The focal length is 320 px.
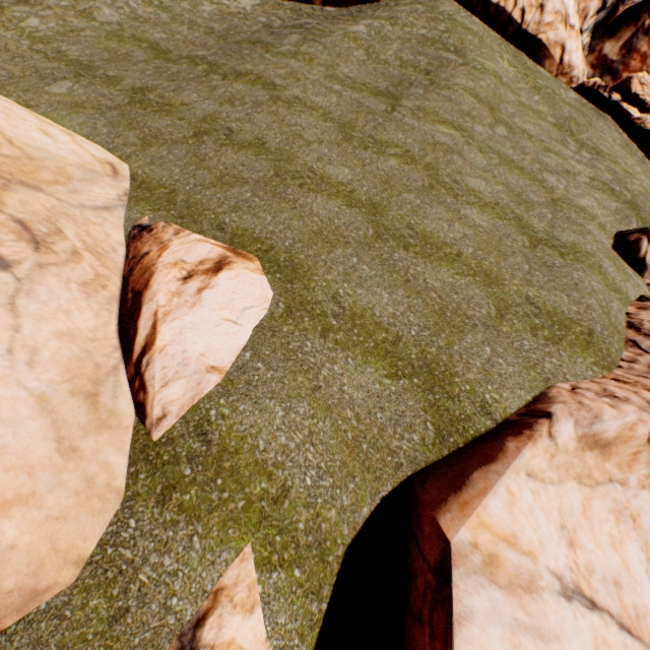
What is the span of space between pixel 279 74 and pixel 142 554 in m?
14.3

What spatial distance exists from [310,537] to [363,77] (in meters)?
15.2

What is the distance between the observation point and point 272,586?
338 centimetres

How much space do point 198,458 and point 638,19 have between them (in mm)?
54850

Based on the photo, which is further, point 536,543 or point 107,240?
point 107,240

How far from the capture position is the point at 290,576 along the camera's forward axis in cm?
348

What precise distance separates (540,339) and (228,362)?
5.86 meters

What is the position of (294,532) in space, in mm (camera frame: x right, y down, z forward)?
(-356, 2385, 3732)

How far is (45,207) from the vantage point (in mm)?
5625

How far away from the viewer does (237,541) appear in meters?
3.51

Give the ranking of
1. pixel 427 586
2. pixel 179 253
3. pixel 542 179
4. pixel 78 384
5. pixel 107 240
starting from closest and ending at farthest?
pixel 427 586 < pixel 78 384 < pixel 179 253 < pixel 107 240 < pixel 542 179

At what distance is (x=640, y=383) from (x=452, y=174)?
274 inches

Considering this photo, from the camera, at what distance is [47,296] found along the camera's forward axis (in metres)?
4.65

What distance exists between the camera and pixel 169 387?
4344 mm

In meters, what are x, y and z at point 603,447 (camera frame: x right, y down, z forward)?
(4.06, 1.78, 4.74)

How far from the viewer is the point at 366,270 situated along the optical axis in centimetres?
654

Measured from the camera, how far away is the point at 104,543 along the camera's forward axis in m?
3.31

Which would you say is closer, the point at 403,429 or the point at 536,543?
the point at 536,543

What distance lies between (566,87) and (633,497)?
21218 mm

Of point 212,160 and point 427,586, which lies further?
point 212,160

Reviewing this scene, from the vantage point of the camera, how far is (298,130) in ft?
31.8

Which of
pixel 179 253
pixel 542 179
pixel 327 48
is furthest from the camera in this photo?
pixel 327 48

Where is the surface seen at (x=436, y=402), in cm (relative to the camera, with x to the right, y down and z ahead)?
(175, 123, 512)
